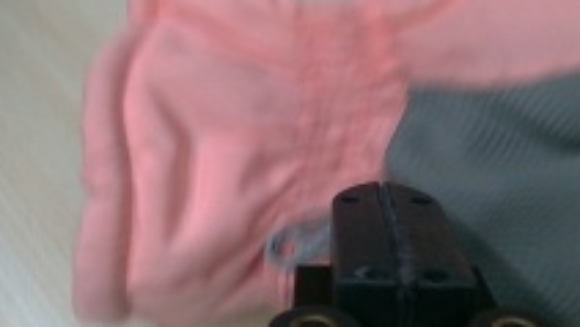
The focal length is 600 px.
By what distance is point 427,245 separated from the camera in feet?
0.28

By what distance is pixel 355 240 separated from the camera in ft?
0.29

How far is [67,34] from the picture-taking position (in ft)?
0.65

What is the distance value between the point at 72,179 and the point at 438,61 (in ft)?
0.36

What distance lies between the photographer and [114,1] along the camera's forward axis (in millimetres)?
203

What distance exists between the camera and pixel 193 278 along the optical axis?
0.454 ft

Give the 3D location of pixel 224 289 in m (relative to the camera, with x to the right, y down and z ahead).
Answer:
(-0.015, 0.030, 0.141)

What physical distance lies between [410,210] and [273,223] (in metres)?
0.05

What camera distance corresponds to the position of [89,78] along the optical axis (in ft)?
0.59

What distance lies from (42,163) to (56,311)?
0.04 meters

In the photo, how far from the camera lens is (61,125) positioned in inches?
7.17

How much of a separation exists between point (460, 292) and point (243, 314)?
7.8cm

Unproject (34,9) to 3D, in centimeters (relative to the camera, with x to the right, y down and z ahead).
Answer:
(-8.5, -5.1, 20.5)

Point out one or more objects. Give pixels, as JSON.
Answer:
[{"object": "pink-and-grey glove", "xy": [248, 133]}]

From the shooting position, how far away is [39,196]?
17.2 centimetres
